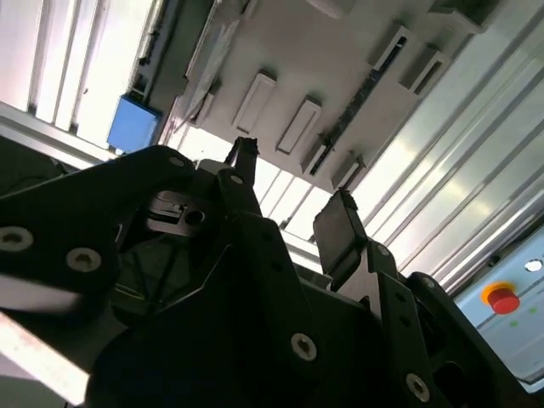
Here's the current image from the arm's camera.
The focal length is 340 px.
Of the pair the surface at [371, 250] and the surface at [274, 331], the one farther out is the surface at [371, 250].
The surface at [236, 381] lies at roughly 6.2 cm from the camera.
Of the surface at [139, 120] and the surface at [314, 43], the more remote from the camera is the surface at [314, 43].
